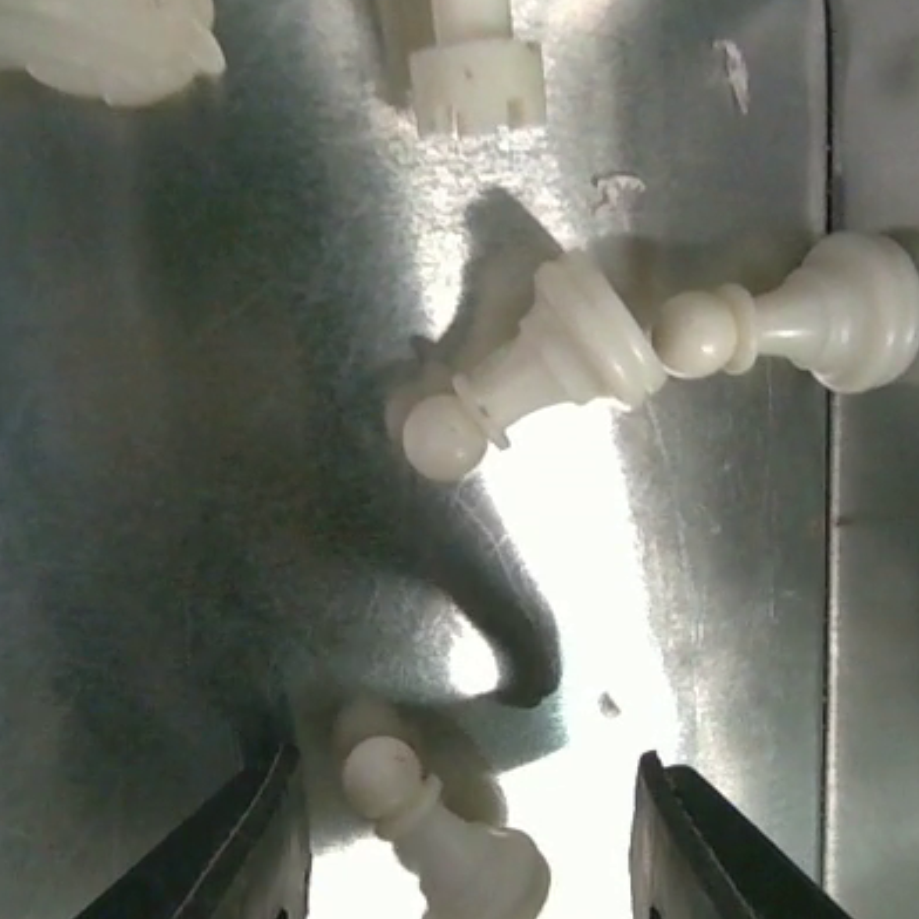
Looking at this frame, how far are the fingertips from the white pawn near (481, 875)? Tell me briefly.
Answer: 1.2 centimeters in a straight line.
